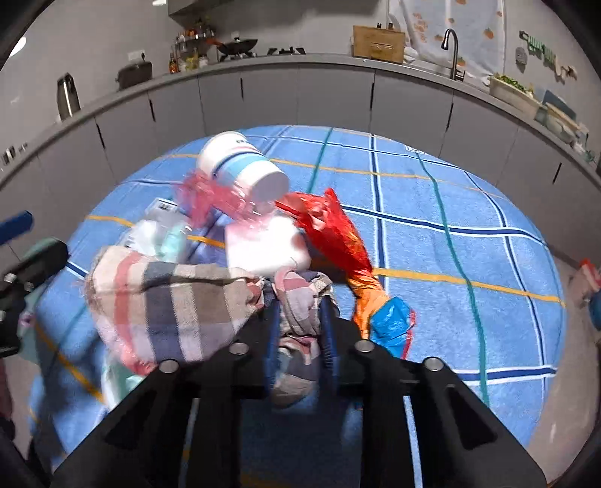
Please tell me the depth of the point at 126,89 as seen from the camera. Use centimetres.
about 82.5cm
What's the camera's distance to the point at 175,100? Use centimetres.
about 121.0cm
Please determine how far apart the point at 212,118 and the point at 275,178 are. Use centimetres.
about 170.6cm
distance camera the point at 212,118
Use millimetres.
about 1490mm
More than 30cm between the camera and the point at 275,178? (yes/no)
no
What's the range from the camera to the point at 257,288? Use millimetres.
about 113mm
